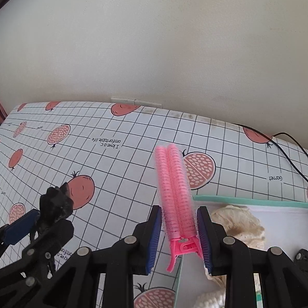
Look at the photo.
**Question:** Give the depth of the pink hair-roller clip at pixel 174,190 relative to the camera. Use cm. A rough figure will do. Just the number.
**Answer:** 12

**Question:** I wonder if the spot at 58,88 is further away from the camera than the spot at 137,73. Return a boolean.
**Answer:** True

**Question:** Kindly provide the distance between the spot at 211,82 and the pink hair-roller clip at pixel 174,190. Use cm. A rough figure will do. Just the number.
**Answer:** 29

